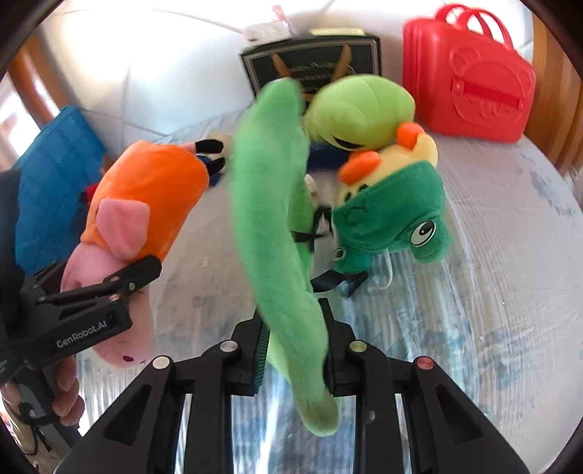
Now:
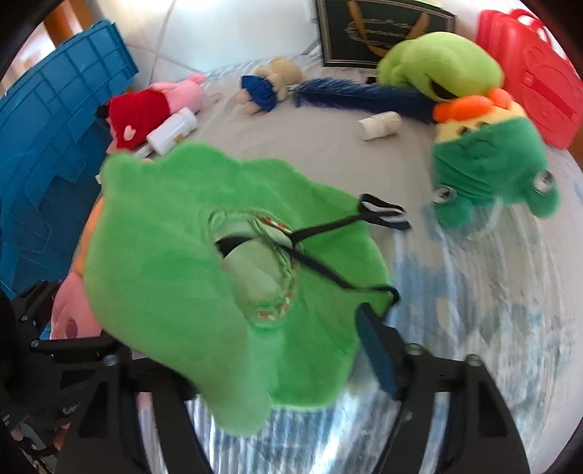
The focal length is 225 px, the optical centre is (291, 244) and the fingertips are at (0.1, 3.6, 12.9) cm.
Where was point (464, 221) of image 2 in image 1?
[362, 270]
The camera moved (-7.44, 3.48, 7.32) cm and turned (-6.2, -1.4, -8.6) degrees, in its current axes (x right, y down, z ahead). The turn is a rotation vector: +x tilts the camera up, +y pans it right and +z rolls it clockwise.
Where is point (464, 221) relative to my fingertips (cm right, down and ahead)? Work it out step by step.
Match in image 1: (362, 270)
Lens distortion: too large to triangulate
Depth ≈ 15.6 cm
Right of the camera ≈ 15.3 cm
Down from the camera ≈ -2.1 cm
Offset = (right, down, depth) − fingertips = (15.3, -2.1, 15.6) − (0.1, 3.6, 12.9) = (15.2, -5.7, 2.7) cm
Between the fingers? no
